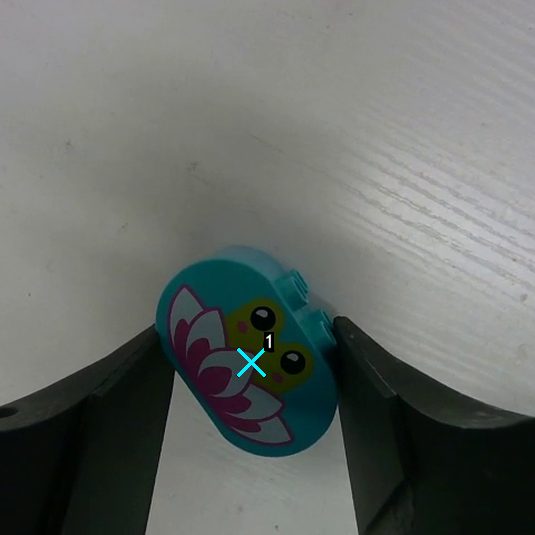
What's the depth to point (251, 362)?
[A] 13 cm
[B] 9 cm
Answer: [A] 13 cm
